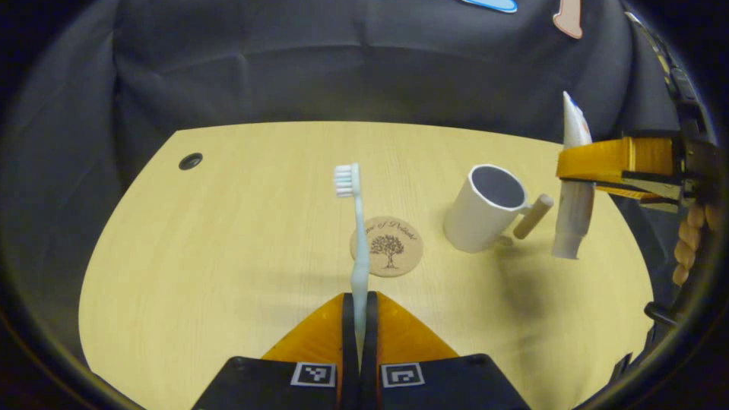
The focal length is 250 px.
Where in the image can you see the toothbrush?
[362, 266]

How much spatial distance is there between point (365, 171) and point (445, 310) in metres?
0.289

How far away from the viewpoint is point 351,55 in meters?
0.458

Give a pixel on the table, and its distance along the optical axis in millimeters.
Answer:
(216, 260), 286 millimeters

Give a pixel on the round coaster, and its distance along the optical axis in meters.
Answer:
[387,247], 0.321 meters

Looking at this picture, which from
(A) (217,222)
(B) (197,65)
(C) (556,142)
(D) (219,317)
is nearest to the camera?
(D) (219,317)

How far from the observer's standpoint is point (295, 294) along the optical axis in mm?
268

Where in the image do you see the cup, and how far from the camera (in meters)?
(486, 210), 0.260 meters

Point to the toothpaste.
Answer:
(573, 214)

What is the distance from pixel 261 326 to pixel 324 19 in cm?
64.1

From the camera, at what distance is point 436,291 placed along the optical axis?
28.2 cm

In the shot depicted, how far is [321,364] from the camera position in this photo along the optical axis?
65 mm

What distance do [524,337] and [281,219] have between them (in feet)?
1.320

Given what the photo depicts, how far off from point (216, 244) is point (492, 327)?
1.312 feet

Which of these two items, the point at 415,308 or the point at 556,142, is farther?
the point at 556,142

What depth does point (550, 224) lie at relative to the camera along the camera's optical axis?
1.174ft

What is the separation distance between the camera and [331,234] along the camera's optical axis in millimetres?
333

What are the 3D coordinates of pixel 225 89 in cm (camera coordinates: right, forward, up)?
(-36.9, 50.0, 34.5)

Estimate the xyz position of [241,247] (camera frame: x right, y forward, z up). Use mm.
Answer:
(-172, 305, -69)

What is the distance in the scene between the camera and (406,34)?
413 millimetres

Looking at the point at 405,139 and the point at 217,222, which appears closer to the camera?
the point at 217,222

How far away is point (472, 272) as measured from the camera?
0.300m
